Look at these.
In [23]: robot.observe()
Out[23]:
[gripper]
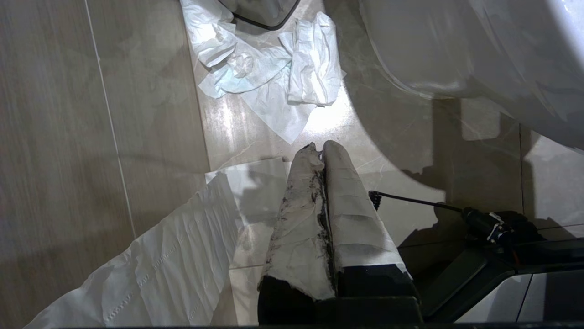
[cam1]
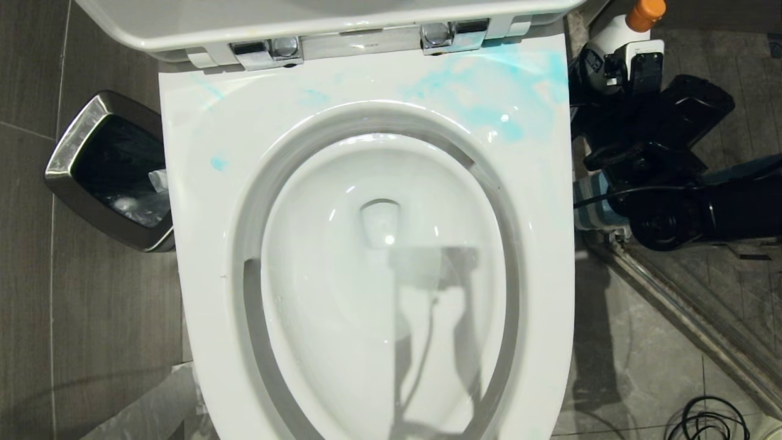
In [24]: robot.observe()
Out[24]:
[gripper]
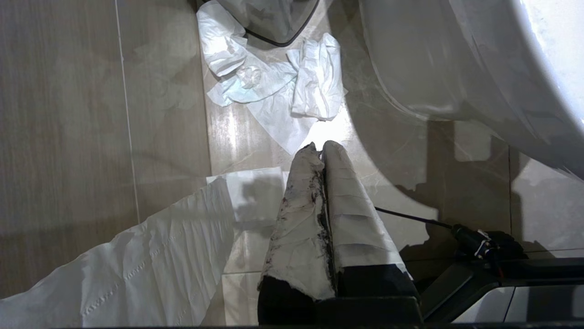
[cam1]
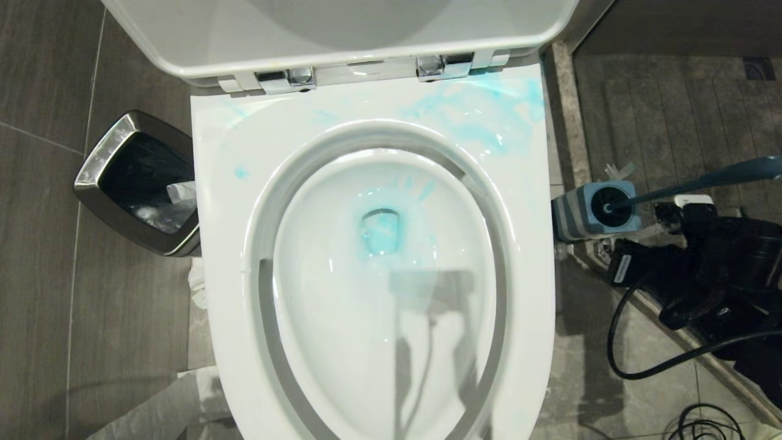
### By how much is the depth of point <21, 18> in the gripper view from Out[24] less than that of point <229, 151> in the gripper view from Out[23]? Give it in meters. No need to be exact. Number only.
0.39

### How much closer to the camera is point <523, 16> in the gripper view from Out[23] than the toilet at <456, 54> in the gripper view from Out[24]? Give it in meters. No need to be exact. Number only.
0.13

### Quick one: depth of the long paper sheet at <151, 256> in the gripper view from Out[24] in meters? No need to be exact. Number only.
0.19

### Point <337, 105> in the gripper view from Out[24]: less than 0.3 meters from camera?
No.

